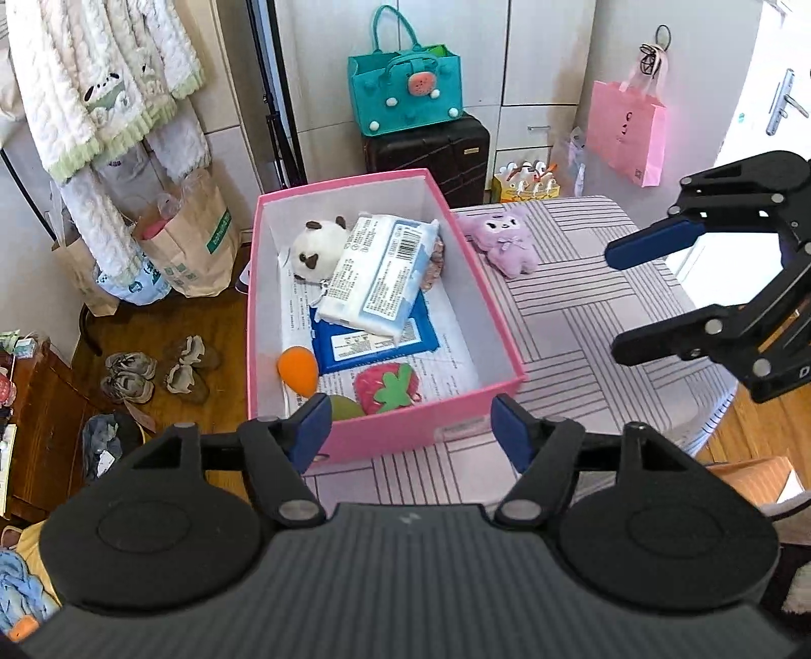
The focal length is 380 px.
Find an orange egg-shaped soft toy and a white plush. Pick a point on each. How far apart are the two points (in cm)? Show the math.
Orange egg-shaped soft toy: pixel (297, 364), depth ~ 35.4 cm
White plush: pixel (317, 250), depth ~ 41.0 cm
Offset across the image ~ 11.9 cm
Depth offset = 41.0 - 35.4 = 5.6 cm
Total distance = sqrt(offset across the image**2 + depth offset**2) = sqrt(11.9**2 + 5.6**2) = 13.2 cm
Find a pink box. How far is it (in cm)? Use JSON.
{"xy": [409, 193], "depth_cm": 44.5}
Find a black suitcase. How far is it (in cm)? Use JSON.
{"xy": [451, 149], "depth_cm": 98.1}
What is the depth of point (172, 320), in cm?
124.4
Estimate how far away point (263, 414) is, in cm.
27.0
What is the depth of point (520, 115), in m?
1.178
